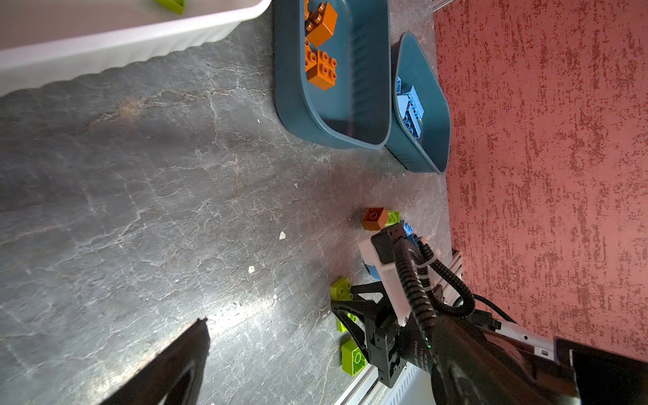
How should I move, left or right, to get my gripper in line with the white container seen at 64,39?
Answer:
The white container seen at 64,39? left.
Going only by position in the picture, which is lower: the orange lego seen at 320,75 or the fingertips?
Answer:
In the picture, the fingertips appear lower than the orange lego seen at 320,75.
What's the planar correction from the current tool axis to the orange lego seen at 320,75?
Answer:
It's 0.3 cm to the right and 9.2 cm up in the gripper's frame.
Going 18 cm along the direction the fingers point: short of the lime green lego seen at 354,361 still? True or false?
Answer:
False
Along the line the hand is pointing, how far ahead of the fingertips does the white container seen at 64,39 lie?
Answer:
About 6.2 cm, forward only.
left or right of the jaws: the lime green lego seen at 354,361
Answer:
Right for the lime green lego seen at 354,361.
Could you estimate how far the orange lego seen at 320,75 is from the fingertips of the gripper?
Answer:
approx 27.4 cm
